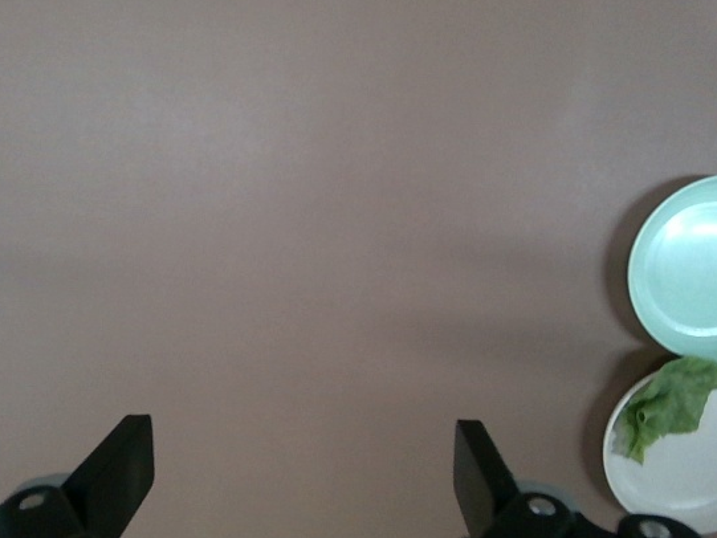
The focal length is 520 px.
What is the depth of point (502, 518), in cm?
10.2
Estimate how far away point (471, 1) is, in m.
0.52
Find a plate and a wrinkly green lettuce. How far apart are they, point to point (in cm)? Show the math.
Plate: pixel (693, 255), depth ≈ 54.3 cm
Wrinkly green lettuce: pixel (669, 403), depth ≈ 55.0 cm
Offset across the image ≈ 16.2 cm
Depth offset = 55.0 - 54.3 = 0.7 cm
Total distance = sqrt(offset across the image^2 + depth offset^2) = sqrt(16.2^2 + 0.7^2) = 16.2 cm
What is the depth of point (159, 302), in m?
0.57
